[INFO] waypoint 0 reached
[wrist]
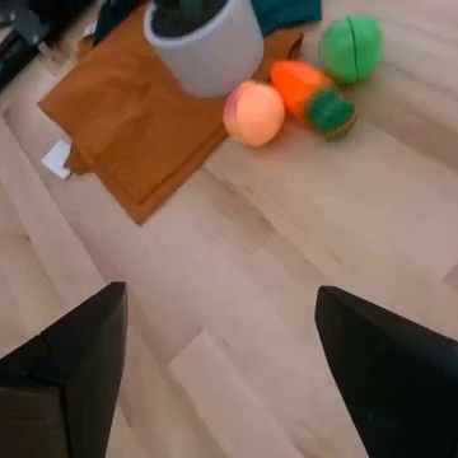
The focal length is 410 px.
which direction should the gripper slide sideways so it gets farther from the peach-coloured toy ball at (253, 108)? Left
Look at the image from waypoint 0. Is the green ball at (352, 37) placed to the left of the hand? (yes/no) No
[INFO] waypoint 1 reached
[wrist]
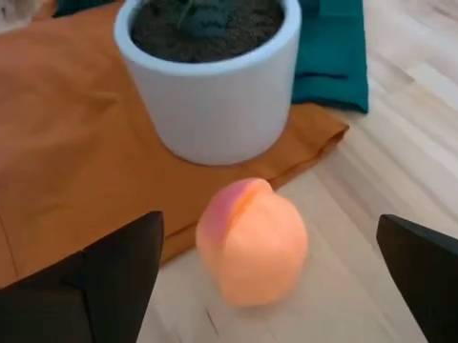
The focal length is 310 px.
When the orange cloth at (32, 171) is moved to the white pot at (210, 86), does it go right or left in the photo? Right
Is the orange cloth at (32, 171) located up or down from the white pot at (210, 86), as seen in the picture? Down
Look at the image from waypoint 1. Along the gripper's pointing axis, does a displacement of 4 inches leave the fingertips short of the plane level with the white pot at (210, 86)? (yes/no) No
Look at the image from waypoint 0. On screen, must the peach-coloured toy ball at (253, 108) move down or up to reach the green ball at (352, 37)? Up
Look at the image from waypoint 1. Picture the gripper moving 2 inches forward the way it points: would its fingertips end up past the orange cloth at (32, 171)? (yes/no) No
